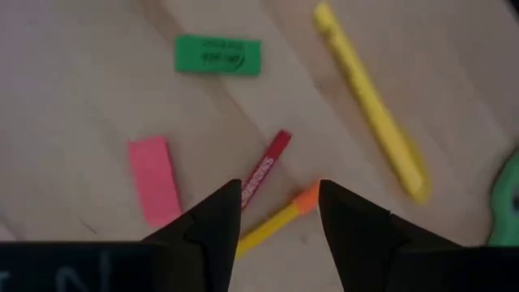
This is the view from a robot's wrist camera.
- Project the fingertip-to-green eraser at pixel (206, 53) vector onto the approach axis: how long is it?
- 5.8 cm
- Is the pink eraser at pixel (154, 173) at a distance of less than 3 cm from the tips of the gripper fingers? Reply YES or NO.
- NO
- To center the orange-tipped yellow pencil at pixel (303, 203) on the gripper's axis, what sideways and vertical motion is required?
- Right 1.4 cm, then down 2.7 cm
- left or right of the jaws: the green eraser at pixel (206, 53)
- Left
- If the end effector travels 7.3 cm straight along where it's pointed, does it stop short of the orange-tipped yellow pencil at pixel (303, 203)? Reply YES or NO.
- NO
